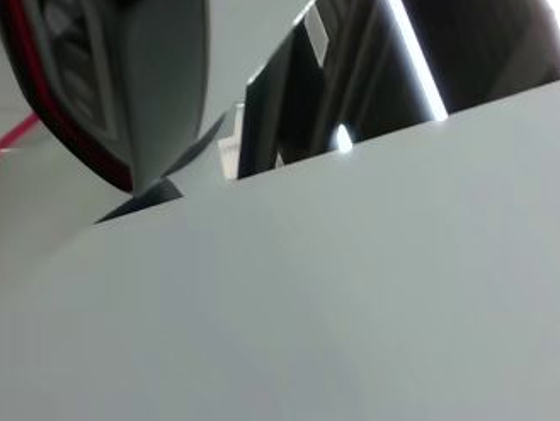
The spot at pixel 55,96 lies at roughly 0.294 metres from the camera.
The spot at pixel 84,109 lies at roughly 0.283 metres from the camera.
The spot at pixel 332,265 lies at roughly 0.855 metres from the camera.
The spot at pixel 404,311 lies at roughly 0.841 metres from the camera.
